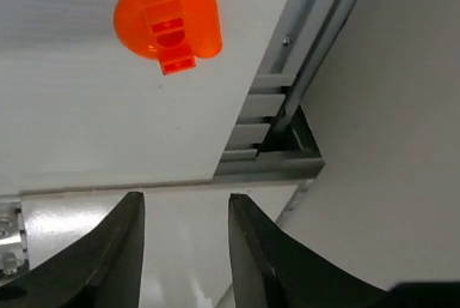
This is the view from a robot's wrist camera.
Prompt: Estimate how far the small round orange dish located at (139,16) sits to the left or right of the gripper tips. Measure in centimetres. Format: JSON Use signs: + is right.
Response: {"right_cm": -2.0}

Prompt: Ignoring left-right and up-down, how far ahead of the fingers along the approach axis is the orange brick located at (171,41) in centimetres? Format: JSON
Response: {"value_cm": 8.5}

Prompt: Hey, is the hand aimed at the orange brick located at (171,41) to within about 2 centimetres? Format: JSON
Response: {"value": true}

